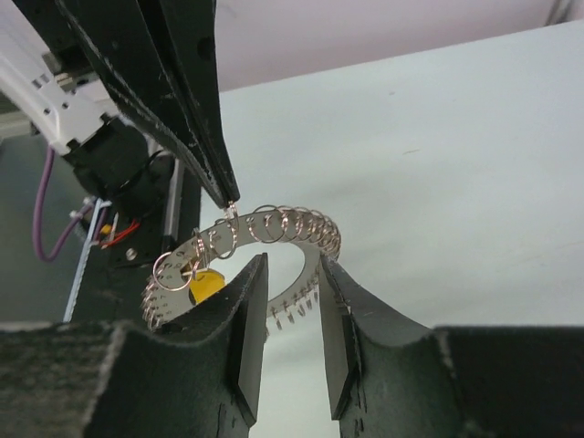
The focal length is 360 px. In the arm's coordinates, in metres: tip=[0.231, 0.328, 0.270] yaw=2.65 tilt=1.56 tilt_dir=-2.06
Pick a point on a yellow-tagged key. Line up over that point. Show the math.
Yellow-tagged key: at (207, 282)
Where the gripper would land: (328, 398)
Offset right in the picture ≈ -0.061 m
Offset up in the picture ≈ 0.025 m
Picture right, in the arm's axes = (cos(yaw), sin(yaw)) = (cos(2.65), sin(2.65)) = (-0.882, 0.472)
Picture up, in the arm's axes = (-sin(yaw), cos(yaw)) = (-0.472, -0.882)
Move = offset right * picture right + offset up * picture up = -0.061 * (-0.882, 0.472) + 0.025 * (-0.472, -0.882) = (0.042, -0.051) m
New position = tip + move = (0.231, 0.328) + (0.042, -0.051) = (0.273, 0.277) m
Length of the move = sqrt(0.042^2 + (-0.051)^2) = 0.066 m
Lined up before moving (within 0.02 m)? 0.066 >= 0.02, so no
